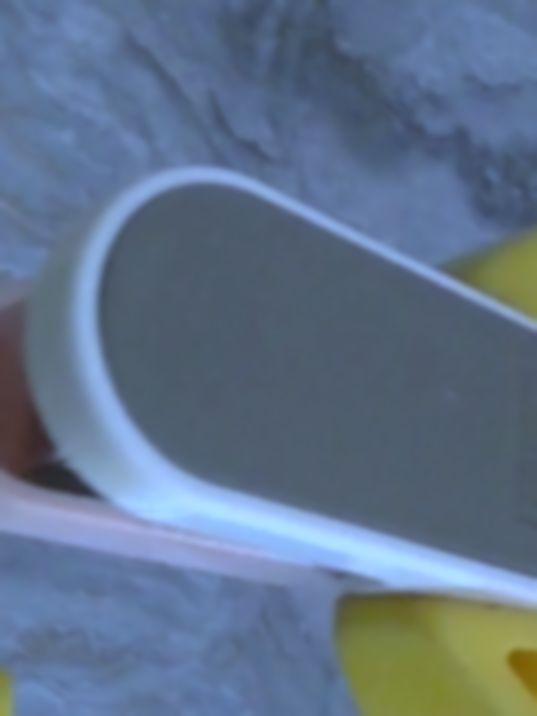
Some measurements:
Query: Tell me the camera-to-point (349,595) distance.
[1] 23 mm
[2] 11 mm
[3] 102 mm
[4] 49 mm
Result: 3
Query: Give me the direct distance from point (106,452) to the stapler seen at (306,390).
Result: 16 mm
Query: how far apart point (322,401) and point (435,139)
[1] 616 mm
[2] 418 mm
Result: 2
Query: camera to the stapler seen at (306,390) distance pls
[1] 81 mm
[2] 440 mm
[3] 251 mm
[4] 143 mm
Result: 1
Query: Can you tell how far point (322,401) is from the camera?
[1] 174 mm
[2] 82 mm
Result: 2
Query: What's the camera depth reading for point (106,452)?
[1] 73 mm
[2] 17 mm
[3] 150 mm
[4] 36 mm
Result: 1
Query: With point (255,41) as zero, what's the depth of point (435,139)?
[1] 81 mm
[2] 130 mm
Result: 1
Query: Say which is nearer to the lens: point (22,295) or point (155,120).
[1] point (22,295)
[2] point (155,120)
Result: 1
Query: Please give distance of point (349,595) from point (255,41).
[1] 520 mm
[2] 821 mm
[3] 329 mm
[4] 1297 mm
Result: 3
